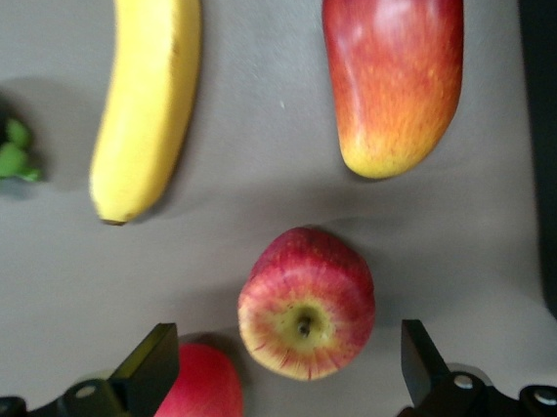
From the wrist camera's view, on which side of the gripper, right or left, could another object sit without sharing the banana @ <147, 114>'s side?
right
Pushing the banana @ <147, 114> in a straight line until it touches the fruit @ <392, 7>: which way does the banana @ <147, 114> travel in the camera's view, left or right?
right
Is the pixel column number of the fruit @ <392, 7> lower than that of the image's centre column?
no
